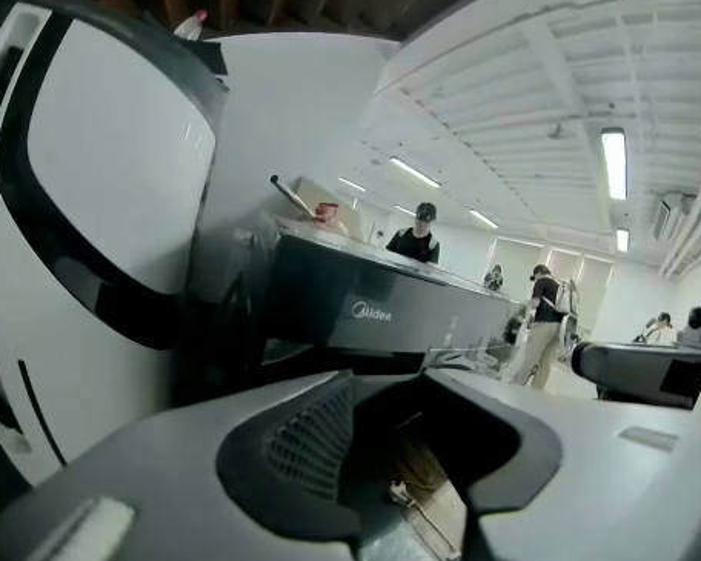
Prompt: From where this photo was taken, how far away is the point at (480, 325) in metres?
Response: 0.34 m.

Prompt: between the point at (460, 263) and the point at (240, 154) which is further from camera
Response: The point at (460, 263).

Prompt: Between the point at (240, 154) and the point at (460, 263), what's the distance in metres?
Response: 5.54 m.

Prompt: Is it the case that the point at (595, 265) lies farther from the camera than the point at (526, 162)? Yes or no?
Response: Yes.

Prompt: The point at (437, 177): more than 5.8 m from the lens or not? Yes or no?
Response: No.

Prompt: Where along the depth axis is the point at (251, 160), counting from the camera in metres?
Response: 1.34 m.

